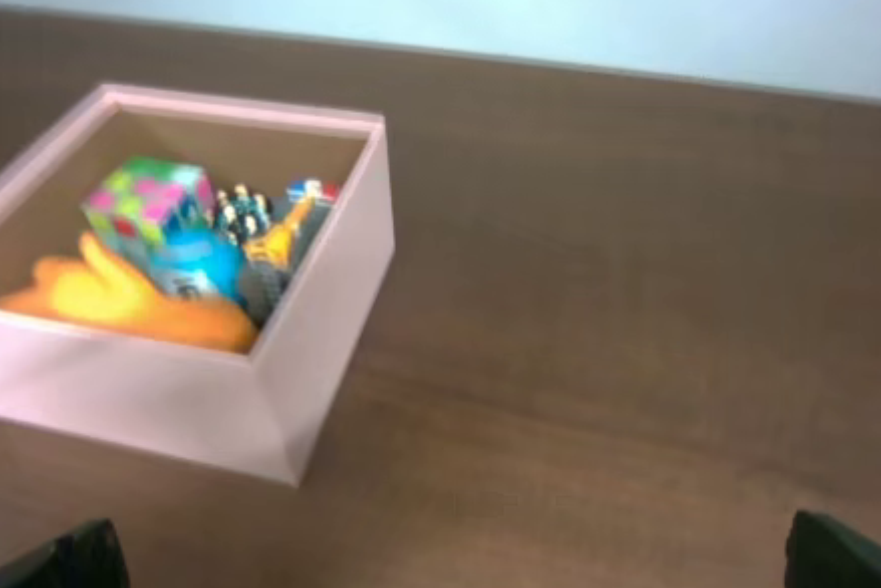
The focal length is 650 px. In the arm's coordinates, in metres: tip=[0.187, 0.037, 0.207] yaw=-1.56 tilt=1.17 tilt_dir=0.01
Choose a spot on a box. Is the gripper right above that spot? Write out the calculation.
Box: at (217, 408)
Spot straight below the gripper: below the image
Offset right in the image ≈ -0.103 m
Offset up in the image ≈ 0.133 m
Image right, in the arm's axes = (cos(yaw), sin(yaw)) = (cos(-1.56), sin(-1.56)) = (0.011, -1.000)
Image up, in the arm's axes = (-sin(yaw), cos(yaw)) = (1.000, 0.011)
Move = offset right * image right + offset up * image up = -0.103 * (0.011, -1.000) + 0.133 * (1.000, 0.011) = (0.132, 0.104) m
Target = tip + move = (0.187, 0.037) + (0.132, 0.104) = (0.319, 0.141) m
Distance to move = sqrt(0.132^2 + 0.104^2) = 0.168 m
Lined up (within 0.02 m)? 0.168 >= 0.02, so no
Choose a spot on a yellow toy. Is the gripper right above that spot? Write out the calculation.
Yellow toy: at (89, 289)
Spot straight below the gripper: below the image
Offset right in the image ≈ -0.187 m
Offset up in the image ≈ 0.204 m
Image right, in the arm's axes = (cos(yaw), sin(yaw)) = (cos(-1.56), sin(-1.56)) = (0.011, -1.000)
Image up, in the arm's axes = (-sin(yaw), cos(yaw)) = (1.000, 0.011)
Move = offset right * image right + offset up * image up = -0.187 * (0.011, -1.000) + 0.204 * (1.000, 0.011) = (0.202, 0.189) m
Target = tip + move = (0.187, 0.037) + (0.202, 0.189) = (0.389, 0.226) m
Distance to move = sqrt(0.202^2 + 0.189^2) = 0.277 m
Lined up (within 0.02 m)? 0.277 >= 0.02, so no
